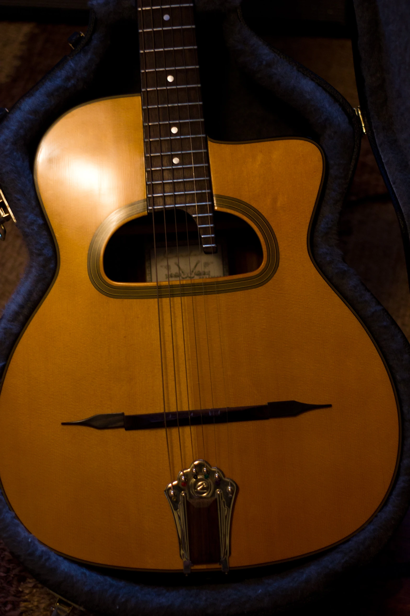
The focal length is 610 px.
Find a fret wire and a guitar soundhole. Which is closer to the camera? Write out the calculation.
Fret wire: at (179, 193), depth ≈ 60.3 cm
Guitar soundhole: at (179, 249), depth ≈ 67.7 cm
Depths: 60.3 < 67.7
Closer: fret wire
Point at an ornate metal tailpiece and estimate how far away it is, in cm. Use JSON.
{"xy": [202, 492], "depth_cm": 53.1}
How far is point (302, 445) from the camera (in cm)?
54.9
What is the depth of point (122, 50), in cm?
68.0
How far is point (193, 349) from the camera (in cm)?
56.5
